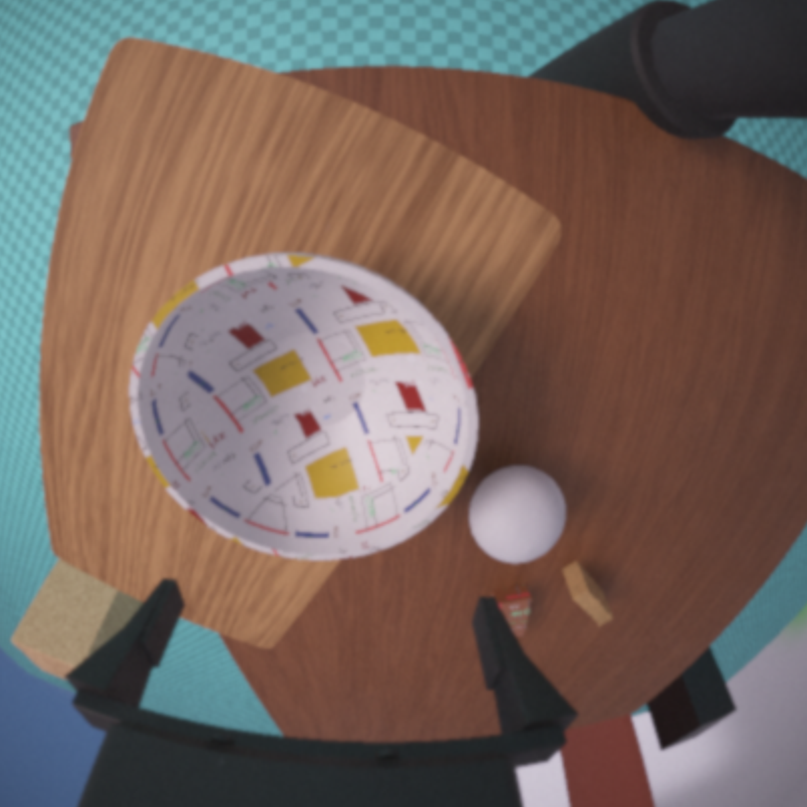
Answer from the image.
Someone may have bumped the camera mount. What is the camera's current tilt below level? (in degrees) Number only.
61
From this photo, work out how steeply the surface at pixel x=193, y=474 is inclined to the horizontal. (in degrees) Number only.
72
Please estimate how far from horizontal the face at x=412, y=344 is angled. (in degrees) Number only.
48
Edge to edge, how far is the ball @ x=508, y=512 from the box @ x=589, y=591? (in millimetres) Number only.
104
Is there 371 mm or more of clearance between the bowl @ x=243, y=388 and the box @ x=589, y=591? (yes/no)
no
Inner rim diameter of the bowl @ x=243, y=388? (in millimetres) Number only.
167
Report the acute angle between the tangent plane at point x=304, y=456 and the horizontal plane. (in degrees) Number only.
34
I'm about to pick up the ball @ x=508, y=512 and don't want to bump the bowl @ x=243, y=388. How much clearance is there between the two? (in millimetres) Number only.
43
